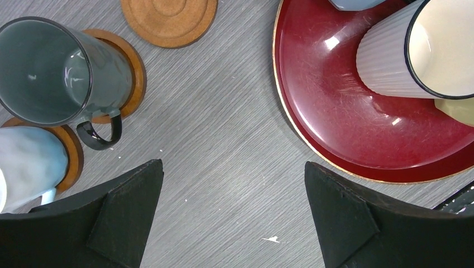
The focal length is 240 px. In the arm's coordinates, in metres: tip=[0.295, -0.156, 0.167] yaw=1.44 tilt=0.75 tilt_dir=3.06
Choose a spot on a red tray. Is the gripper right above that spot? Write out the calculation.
Red tray: pixel (385, 138)
Going straight down, the gripper lands at: (240, 134)
Gap right in the picture: about 0.176 m
Gap up in the picture: about -0.003 m
Picture right, in the arm's axes = (cos(yaw), sin(yaw)) = (cos(1.44), sin(1.44)) = (0.130, 0.991)
Picture up, in the arm's axes = (-sin(yaw), cos(yaw)) = (-0.991, 0.130)
Move = gap right * picture right + gap up * picture up = 0.176 * (0.130, 0.991) + (-0.003) * (-0.991, 0.130) = (0.026, 0.174) m
New position = tip + move = (0.295, -0.156) + (0.026, 0.174) = (0.321, 0.018) m
Distance to move = sqrt(0.026^2 + 0.174^2) = 0.176 m
Lined up (within 0.02 m)? 0.176 >= 0.02, so no
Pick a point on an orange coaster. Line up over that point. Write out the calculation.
Orange coaster: pixel (170, 22)
Going straight down, the gripper lands at: (240, 134)
Gap right in the picture: about -0.079 m
Gap up in the picture: about 0.129 m
Picture right, in the arm's axes = (cos(yaw), sin(yaw)) = (cos(1.44), sin(1.44)) = (0.130, 0.991)
Picture up, in the arm's axes = (-sin(yaw), cos(yaw)) = (-0.991, 0.130)
Move = gap right * picture right + gap up * picture up = -0.079 * (0.130, 0.991) + 0.129 * (-0.991, 0.130) = (-0.138, -0.062) m
New position = tip + move = (0.295, -0.156) + (-0.138, -0.062) = (0.157, -0.218) m
Distance to move = sqrt((-0.138)^2 + (-0.062)^2) = 0.151 m
Lined up before moving (within 0.02 m)? 0.151 >= 0.02, so no
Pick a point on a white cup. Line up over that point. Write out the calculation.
White cup: pixel (410, 72)
Going straight down, the gripper lands at: (240, 134)
Gap right in the picture: about 0.134 m
Gap up in the picture: about 0.062 m
Picture right, in the arm's axes = (cos(yaw), sin(yaw)) = (cos(1.44), sin(1.44)) = (0.130, 0.991)
Picture up, in the arm's axes = (-sin(yaw), cos(yaw)) = (-0.991, 0.130)
Move = gap right * picture right + gap up * picture up = 0.134 * (0.130, 0.991) + 0.062 * (-0.991, 0.130) = (-0.044, 0.141) m
New position = tip + move = (0.295, -0.156) + (-0.044, 0.141) = (0.251, -0.015) m
Distance to move = sqrt((-0.044)^2 + 0.141^2) = 0.148 m
Lined up before moving (within 0.02 m)? 0.148 >= 0.02, so no
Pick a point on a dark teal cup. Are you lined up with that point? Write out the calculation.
Dark teal cup: pixel (66, 79)
Going straight down, the gripper lands at: (240, 134)
Gap right in the picture: about -0.201 m
Gap up in the picture: about 0.065 m
Picture right, in the arm's axes = (cos(yaw), sin(yaw)) = (cos(1.44), sin(1.44)) = (0.130, 0.991)
Picture up, in the arm's axes = (-sin(yaw), cos(yaw)) = (-0.991, 0.130)
Move = gap right * picture right + gap up * picture up = -0.201 * (0.130, 0.991) + 0.065 * (-0.991, 0.130) = (-0.091, -0.191) m
New position = tip + move = (0.295, -0.156) + (-0.091, -0.191) = (0.204, -0.347) m
Distance to move = sqrt((-0.091)^2 + (-0.191)^2) = 0.212 m
Lined up (within 0.02 m)? 0.212 >= 0.02, so no
